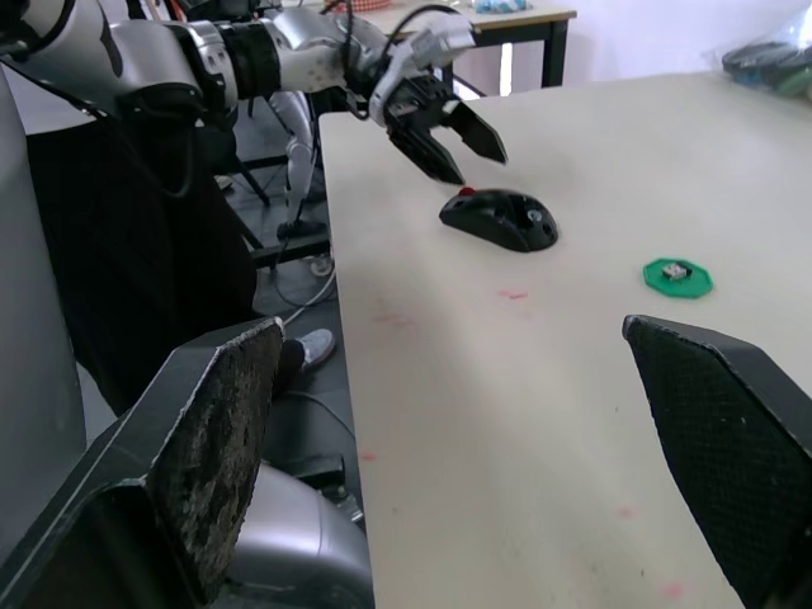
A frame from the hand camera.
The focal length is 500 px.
- Work out how far the green octagonal button-shaped disc at x=675, y=278 is from the camera's viewpoint. Give it in cm. Use a full sentence.
- Relative to the camera, the green octagonal button-shaped disc at x=675, y=278 sits at a depth of 36.5 centimetres.
- will need to grip the green octagonal button-shaped disc at x=675, y=278, how wide is it
Give it in cm. Use a full sentence.
- Edge to edge, the green octagonal button-shaped disc at x=675, y=278 spans 4.7 centimetres.
